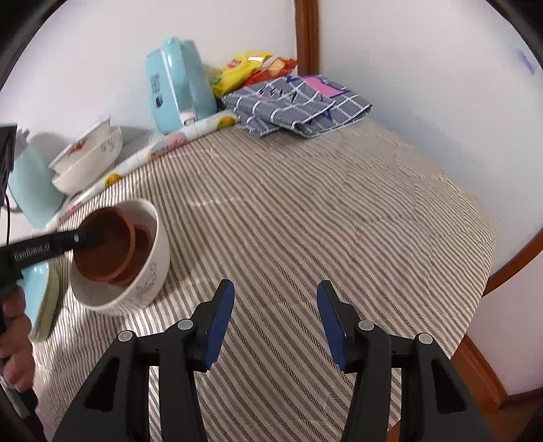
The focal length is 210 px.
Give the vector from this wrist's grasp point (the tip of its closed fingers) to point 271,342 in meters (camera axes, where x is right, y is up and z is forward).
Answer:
(-0.004, -0.056, 0.028)

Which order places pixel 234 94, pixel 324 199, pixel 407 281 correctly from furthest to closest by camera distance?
1. pixel 234 94
2. pixel 324 199
3. pixel 407 281

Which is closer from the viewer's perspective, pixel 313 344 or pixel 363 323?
pixel 363 323

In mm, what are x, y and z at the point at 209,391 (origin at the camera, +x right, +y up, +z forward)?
(-55, -134, 130)

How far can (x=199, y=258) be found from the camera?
0.207 metres

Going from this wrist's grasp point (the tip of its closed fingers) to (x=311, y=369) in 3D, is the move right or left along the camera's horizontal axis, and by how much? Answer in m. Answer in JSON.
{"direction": "right", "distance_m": 0.028}

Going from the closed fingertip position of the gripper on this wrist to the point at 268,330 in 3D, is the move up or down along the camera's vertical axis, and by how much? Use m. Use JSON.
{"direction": "down", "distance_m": 0.047}

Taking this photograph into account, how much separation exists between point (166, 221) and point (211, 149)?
0.160 meters

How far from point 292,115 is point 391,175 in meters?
0.182

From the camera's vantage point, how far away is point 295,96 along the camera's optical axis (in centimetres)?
36.3

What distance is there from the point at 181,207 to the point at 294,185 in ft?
0.490

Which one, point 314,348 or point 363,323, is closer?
point 363,323

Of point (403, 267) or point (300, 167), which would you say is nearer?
point (403, 267)

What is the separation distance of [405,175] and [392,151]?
0.068m

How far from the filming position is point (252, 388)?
13.4 centimetres

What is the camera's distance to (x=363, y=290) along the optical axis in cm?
17.9

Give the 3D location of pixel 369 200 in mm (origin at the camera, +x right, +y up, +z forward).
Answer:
(119, 40, 246)

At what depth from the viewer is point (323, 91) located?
375mm

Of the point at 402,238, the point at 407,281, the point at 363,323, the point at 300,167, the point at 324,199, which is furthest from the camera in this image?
the point at 300,167

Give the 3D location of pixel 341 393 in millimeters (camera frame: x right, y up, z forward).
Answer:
(54, -132, 126)

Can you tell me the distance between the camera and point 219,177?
0.280 metres

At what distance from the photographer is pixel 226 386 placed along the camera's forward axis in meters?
0.135

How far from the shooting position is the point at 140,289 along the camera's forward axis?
13.4 centimetres

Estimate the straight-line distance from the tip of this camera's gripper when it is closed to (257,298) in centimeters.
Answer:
5.9

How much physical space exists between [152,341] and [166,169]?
0.316 metres

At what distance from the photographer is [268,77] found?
14.70 inches

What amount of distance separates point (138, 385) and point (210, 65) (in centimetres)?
62.5
